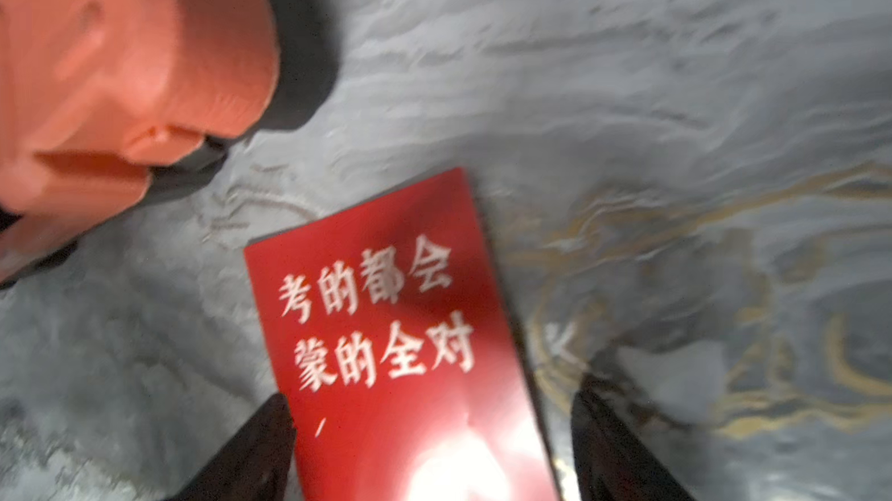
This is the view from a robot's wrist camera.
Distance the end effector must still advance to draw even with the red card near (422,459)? 0.3 inches
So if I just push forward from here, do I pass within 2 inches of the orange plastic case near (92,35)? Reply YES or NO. NO
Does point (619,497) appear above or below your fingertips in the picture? below
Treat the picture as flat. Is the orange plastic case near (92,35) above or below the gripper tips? above
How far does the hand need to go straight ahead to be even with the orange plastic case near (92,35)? 0.8 inches
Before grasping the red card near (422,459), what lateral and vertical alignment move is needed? 0.2 inches left, 1.2 inches down
